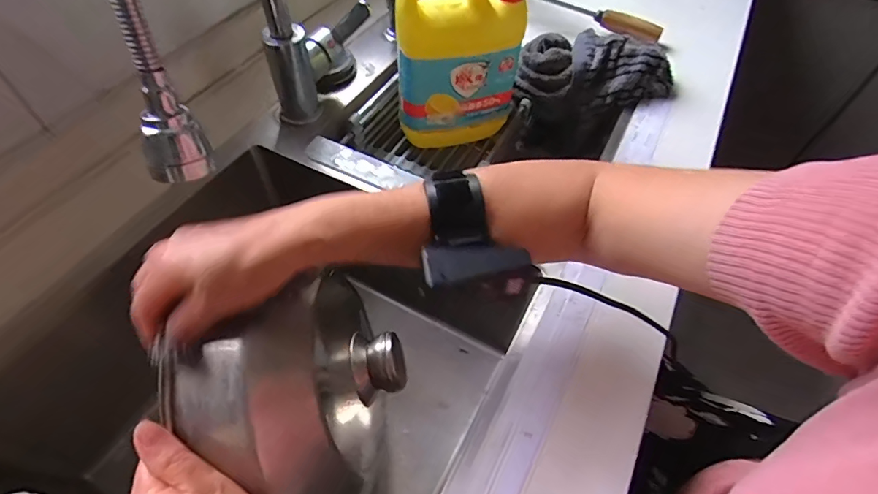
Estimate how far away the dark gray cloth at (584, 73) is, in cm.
59.3
